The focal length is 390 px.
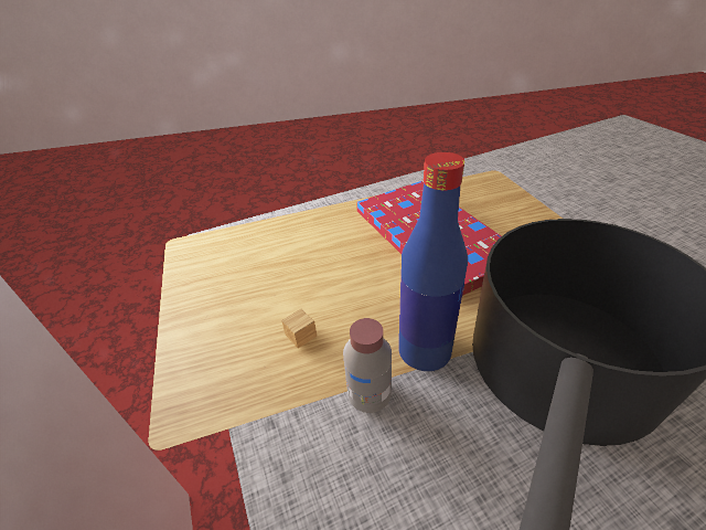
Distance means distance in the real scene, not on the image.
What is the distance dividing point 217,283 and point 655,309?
1.742ft

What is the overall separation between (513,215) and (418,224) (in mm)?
372

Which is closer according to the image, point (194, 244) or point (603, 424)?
point (603, 424)

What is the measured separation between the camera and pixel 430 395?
1.319 ft

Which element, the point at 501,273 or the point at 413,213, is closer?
the point at 501,273

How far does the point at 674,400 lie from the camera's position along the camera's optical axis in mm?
307

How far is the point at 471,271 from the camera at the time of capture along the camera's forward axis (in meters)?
0.513

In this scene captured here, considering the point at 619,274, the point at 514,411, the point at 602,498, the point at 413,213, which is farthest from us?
the point at 413,213

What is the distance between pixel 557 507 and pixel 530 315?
11.80 inches

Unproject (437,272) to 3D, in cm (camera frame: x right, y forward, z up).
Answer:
(7.2, 33.3, -0.6)

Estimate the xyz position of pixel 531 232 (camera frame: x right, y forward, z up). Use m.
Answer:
(0.197, 0.432, 0.036)

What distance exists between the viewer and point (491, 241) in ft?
1.831

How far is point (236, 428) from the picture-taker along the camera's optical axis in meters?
0.386

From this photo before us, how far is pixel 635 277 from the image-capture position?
42.3 cm

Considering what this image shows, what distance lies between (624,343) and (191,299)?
1.743ft

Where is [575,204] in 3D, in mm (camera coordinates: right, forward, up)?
(373, 654, 101)

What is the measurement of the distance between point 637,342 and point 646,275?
0.078 metres

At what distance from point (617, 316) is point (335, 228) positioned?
1.321 ft

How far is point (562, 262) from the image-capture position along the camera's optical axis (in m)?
0.462

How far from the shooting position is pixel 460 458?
35.3cm

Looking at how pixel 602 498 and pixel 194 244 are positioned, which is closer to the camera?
pixel 602 498

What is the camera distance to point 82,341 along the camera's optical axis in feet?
5.207

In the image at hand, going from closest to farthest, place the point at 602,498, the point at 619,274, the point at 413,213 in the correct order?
the point at 602,498 < the point at 619,274 < the point at 413,213
